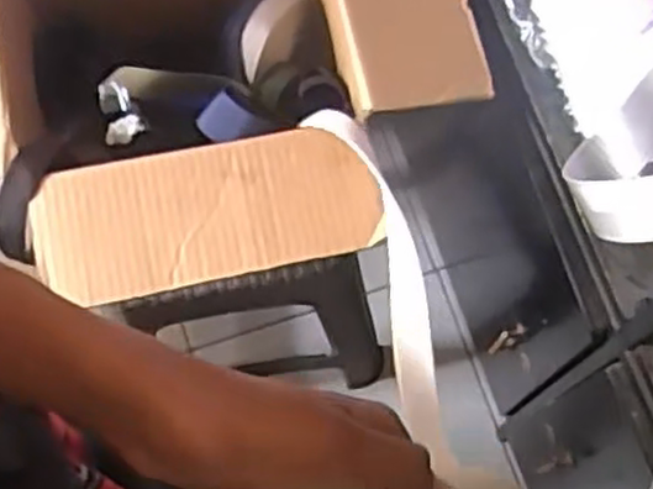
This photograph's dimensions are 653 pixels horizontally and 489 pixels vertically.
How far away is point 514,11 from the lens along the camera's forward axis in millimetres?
772

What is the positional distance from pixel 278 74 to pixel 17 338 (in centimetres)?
59.3

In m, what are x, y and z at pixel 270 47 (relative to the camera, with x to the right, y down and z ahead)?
(-0.051, -0.183, 0.859)

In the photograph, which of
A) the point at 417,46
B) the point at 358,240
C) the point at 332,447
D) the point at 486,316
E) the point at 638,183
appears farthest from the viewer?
the point at 486,316

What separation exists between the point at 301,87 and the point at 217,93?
99 millimetres

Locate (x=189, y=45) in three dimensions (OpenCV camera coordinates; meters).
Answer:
(-0.123, -0.180, 0.841)

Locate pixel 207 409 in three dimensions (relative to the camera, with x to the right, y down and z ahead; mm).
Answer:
(-39, 54, 292)

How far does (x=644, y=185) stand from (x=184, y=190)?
363 millimetres

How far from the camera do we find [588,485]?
1.19 meters

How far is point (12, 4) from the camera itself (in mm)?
811

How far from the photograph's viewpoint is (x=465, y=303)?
4.390ft

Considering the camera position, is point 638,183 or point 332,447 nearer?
point 332,447

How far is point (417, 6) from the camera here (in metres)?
0.77

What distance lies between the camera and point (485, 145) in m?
1.33

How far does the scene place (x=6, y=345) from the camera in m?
0.31

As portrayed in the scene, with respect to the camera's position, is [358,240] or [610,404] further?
[610,404]

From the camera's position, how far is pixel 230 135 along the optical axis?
751mm

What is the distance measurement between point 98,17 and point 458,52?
1.080 feet

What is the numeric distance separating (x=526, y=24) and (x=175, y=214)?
1.088 feet

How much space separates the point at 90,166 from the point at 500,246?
2.446 feet

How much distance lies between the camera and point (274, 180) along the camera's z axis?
0.70 metres

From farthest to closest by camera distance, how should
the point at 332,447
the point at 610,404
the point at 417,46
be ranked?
the point at 610,404
the point at 417,46
the point at 332,447

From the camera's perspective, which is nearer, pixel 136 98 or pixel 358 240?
pixel 358 240
